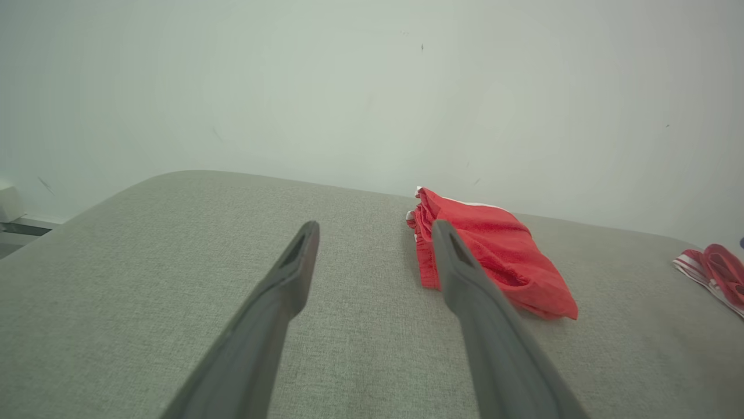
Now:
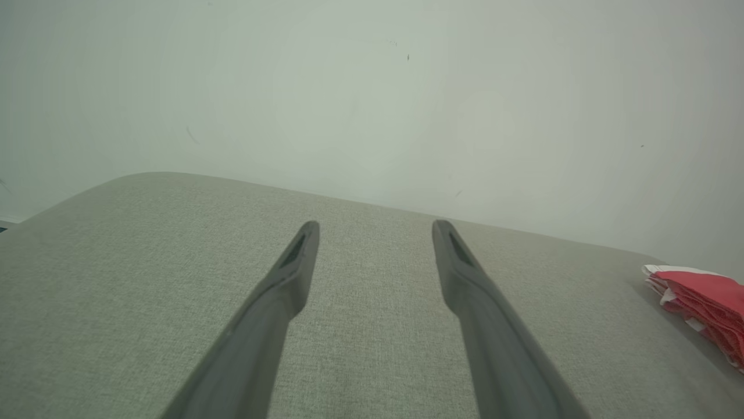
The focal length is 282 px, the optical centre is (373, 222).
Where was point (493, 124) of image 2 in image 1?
[511, 109]
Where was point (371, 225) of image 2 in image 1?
[391, 213]
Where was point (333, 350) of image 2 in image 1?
[360, 325]
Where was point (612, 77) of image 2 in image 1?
[635, 55]
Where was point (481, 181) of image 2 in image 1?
[500, 167]
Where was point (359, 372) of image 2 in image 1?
[385, 344]
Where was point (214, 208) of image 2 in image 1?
[243, 201]
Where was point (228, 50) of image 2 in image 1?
[249, 51]
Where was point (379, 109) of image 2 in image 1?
[396, 100]
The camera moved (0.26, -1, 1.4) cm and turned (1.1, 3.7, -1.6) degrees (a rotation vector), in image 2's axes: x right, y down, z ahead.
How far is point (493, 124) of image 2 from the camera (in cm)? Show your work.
Match in image 1: (511, 109)
Lens distortion: small
Corrected for the turn = (511, 109) rotated by (-1.1, -3.7, 1.6) degrees = (491, 122)
Disparity in x = 491 - 493 = -2 px, too small to triangulate
Depth: about 58.7 cm
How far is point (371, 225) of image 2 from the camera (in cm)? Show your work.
Match in image 1: (391, 213)
Lens distortion: small
Corrected for the turn = (391, 213) rotated by (-1.1, -3.7, 1.6) degrees = (373, 219)
Disparity in y = 219 - 225 = -6 px, too small to triangulate
Depth: about 40.3 cm
